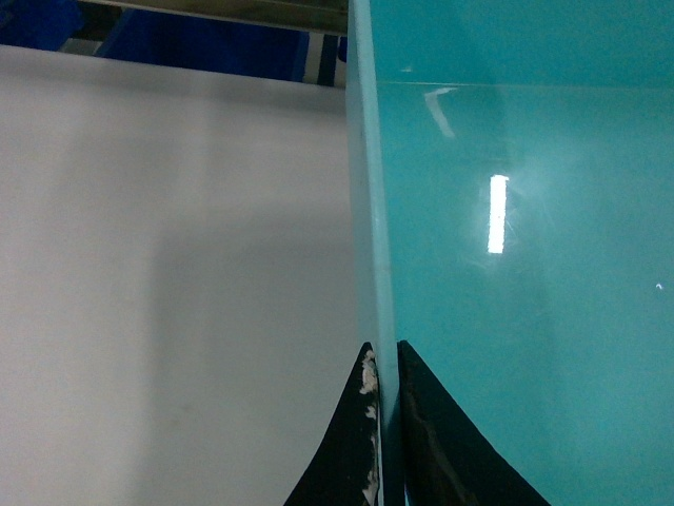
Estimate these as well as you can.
1. Depth reading at point x=561, y=152?
A. 62.0 cm B. 36.5 cm C. 21.5 cm D. 12.7 cm
C
2. Next: point x=77, y=335 or the bin @ x=528, y=264, which is closer to the camera?
A. point x=77, y=335 B. the bin @ x=528, y=264
B
3. Depth reading at point x=460, y=374?
A. 35.2 cm B. 18.0 cm
B
4. Figure out the depth difference between point x=284, y=158 and the closer point x=492, y=125
A. 7.7 cm B. 4.9 cm C. 12.3 cm D. 19.5 cm
C
5. Next, the distance between point x=77, y=335 and the bin @ x=528, y=264.
A. 55.1 cm B. 26.0 cm
B
6. What's the depth to point x=607, y=388?
A. 18.7 cm B. 64.5 cm C. 34.7 cm D. 119.9 cm
A
7. Check whether the distance from the camera to point x=77, y=375 exceeds 20 cm.
A. Yes B. No
A
8. How far is point x=561, y=152 away from point x=77, y=375?
A. 13.5 cm B. 65.1 cm C. 29.7 cm D. 142.7 cm
C
